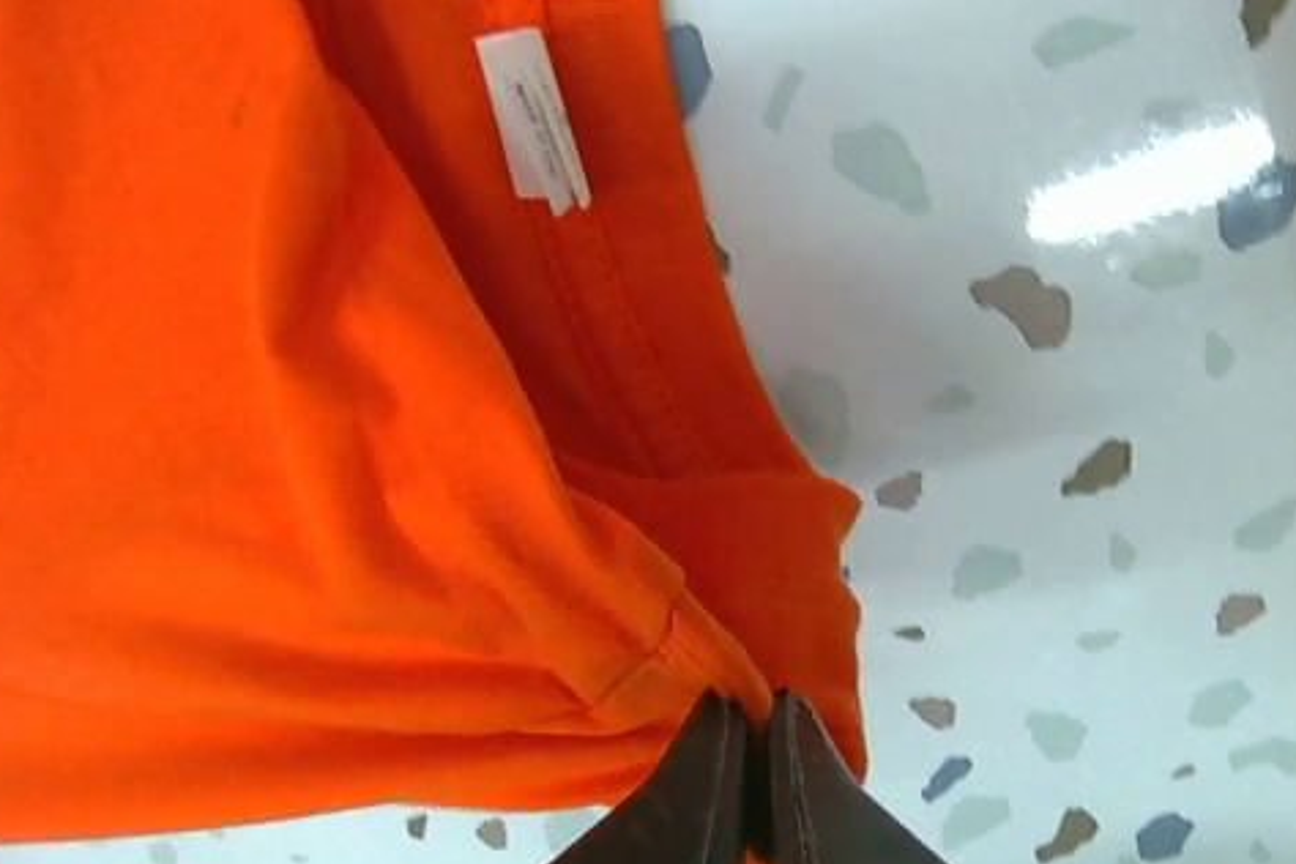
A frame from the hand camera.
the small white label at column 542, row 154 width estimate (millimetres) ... 11
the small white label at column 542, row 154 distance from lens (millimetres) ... 177
